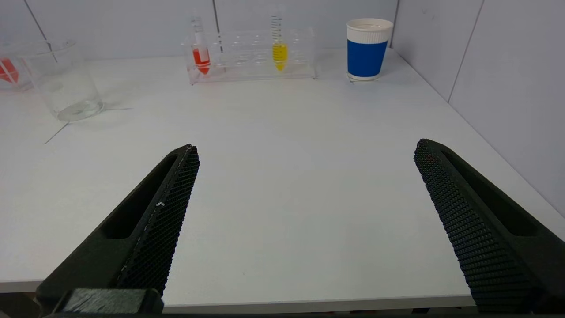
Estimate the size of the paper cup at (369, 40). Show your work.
Actual size ≈ 10.8 cm
Edges: (369, 18), (369, 80)
Size in pixels = 80 − 18 = 62 px
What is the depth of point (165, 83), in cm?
54.8
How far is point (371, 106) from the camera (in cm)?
44.6
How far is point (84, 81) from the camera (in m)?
0.439
